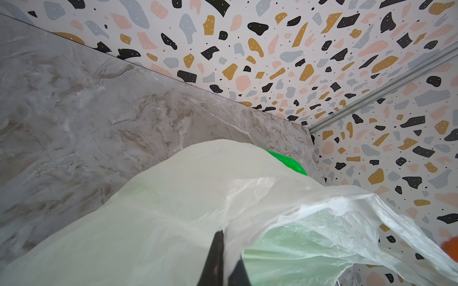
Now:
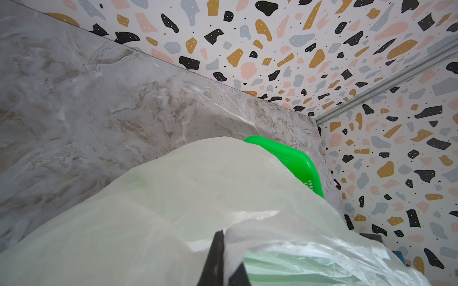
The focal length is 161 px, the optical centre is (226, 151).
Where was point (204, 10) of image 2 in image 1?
[200, 30]
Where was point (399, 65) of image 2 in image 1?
[383, 78]
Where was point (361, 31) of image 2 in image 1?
[346, 49]
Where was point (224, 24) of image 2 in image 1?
[219, 42]
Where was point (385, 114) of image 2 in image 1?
[373, 123]
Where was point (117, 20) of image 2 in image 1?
[120, 39]
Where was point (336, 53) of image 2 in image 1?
[324, 67]
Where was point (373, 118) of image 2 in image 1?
[362, 127]
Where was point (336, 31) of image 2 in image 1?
[323, 48]
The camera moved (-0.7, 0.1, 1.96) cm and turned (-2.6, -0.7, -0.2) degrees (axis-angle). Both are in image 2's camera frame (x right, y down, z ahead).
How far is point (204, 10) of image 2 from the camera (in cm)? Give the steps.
In image 1: (200, 30)
Lens distortion: small, but non-square pixels can throw off triangulation
Depth by eye ≈ 33.9 cm
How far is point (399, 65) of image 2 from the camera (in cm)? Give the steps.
In image 1: (383, 78)
Lens distortion: small, but non-square pixels can throw off triangulation
Depth by eye ≈ 53.7 cm
